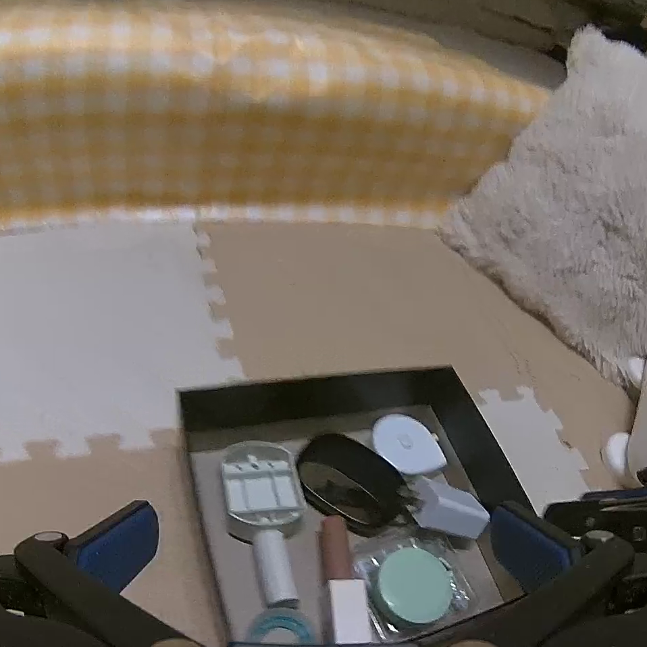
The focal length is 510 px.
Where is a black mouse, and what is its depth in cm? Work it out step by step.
Pixel: (346, 483)
Opposite edges: (301, 452), (399, 513)
Span in pixels = √((399 − 301)² + (513 − 452)²) = 115 px
Real span ≈ 7.8 cm
Depth = focal length × real span / span in pixels = 510 × 7.8 / 115 = 34.6 cm
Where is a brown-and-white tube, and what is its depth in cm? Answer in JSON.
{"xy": [343, 578], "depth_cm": 28.6}
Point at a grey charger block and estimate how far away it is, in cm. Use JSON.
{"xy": [451, 507], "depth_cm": 31.3}
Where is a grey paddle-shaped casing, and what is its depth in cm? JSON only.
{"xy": [259, 490], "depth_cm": 32.1}
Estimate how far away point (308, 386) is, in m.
0.332
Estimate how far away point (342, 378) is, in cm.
33.7
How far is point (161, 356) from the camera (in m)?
0.403
